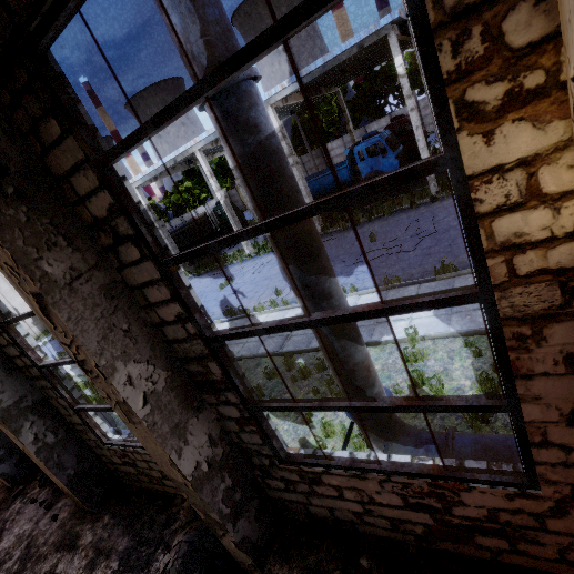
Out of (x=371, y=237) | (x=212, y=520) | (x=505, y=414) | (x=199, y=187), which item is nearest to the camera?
(x=212, y=520)

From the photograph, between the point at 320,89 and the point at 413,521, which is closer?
the point at 413,521

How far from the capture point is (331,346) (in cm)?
457

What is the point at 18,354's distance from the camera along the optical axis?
643 cm

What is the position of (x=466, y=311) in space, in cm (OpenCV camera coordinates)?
(453, 64, 901)

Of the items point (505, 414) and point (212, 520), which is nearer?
point (212, 520)

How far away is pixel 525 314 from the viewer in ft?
7.90

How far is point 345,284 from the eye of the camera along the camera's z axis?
45.2ft

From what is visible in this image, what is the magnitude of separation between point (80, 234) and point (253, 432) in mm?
3089

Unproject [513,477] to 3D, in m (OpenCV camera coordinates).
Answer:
(2.11, 1.79, 3.24)

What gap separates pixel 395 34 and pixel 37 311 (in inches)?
764

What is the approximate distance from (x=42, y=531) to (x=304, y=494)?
6.74 meters

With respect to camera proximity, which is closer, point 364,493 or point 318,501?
point 364,493

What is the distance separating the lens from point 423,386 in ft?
24.0

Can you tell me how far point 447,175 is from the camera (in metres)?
19.9

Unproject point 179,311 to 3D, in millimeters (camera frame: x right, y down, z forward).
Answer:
(-1189, 279, 3887)

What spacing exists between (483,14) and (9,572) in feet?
36.3

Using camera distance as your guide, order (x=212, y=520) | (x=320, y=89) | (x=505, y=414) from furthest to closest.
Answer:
(x=320, y=89) > (x=505, y=414) > (x=212, y=520)

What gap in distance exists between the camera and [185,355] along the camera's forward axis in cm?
426

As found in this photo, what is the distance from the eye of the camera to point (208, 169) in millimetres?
24298

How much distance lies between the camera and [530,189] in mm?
2067

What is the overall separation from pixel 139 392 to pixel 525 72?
13.6 feet

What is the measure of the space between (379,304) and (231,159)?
7.41ft
